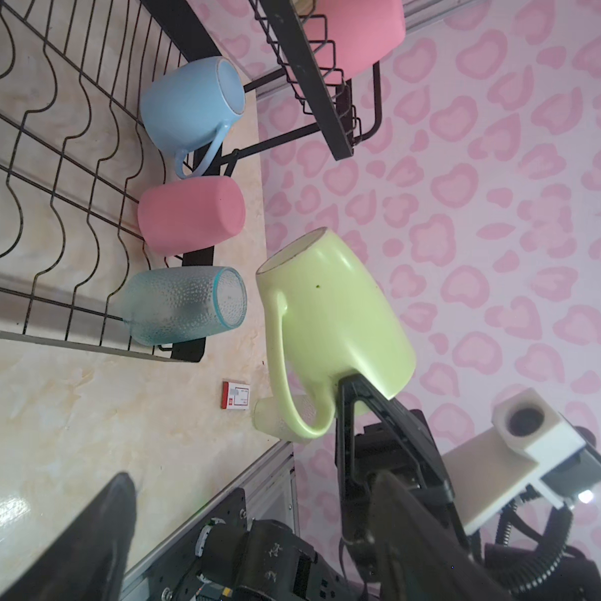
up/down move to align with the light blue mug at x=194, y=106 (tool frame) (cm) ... up by 9.8
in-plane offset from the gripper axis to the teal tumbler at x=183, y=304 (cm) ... left by 6.6, down by 6.0
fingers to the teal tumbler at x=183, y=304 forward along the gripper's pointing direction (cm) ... 22.2
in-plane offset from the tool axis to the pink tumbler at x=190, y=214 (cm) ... left by 6.5, up by 0.3
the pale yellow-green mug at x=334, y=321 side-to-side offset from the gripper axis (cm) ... right by 5.0
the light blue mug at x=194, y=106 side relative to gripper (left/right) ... left
